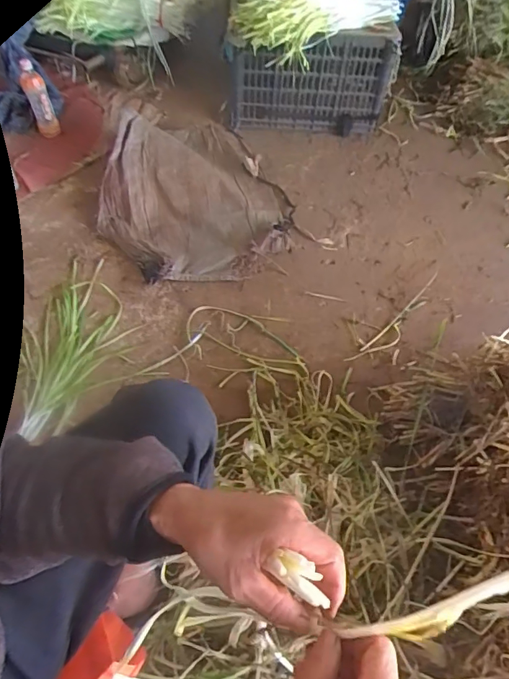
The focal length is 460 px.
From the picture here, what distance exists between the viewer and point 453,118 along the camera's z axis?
1635 millimetres

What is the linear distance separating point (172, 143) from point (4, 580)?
1.268 m

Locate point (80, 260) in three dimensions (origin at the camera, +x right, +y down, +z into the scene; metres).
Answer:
(-0.447, -0.201, 1.174)

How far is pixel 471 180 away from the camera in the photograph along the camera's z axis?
1.414m

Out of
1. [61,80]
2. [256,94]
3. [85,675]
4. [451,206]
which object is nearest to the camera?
[85,675]

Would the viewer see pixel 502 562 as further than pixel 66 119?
No

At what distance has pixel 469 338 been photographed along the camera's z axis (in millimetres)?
1085

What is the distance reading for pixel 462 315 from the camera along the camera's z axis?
1112 mm

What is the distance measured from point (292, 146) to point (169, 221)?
53.2 cm

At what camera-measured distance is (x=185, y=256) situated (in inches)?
45.93

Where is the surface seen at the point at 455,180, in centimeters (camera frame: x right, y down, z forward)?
(62.8, -49.4, 142.5)

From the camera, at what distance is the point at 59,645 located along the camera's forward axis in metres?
0.437

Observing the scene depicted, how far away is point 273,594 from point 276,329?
0.789m

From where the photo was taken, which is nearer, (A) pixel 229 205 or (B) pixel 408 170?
(A) pixel 229 205

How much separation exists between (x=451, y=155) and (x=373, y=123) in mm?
279

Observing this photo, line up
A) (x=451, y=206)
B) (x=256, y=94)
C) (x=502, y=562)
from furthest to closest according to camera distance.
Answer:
(x=256, y=94) → (x=451, y=206) → (x=502, y=562)

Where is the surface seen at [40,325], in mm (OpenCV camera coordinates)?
(-492, -32, 1053)

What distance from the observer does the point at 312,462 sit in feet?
2.520

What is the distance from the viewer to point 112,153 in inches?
51.97

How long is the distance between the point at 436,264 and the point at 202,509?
1.070 meters

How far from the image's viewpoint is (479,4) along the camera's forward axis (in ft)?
5.392

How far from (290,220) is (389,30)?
66.3 centimetres
